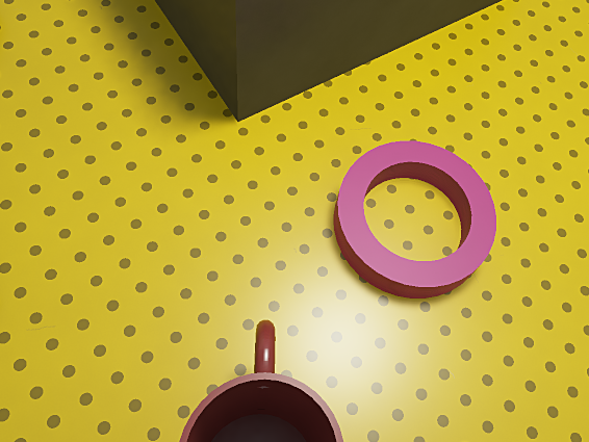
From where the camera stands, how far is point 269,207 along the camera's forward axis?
1.467 ft

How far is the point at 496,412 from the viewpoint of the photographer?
0.397 meters

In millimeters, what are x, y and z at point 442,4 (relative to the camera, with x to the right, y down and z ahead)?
(120, -176, 496)

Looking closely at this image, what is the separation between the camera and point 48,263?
0.420 meters

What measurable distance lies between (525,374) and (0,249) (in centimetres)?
35.1

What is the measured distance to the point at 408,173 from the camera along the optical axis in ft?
1.503

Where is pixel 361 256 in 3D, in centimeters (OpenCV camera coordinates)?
(4.4, 2.3, 41.0)

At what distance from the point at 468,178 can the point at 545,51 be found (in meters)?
0.174

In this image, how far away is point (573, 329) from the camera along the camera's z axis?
42.4 centimetres

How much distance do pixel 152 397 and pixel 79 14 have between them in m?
0.308

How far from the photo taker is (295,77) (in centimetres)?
46.6

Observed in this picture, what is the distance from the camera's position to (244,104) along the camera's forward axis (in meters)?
0.459

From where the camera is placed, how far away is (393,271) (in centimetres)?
40.7
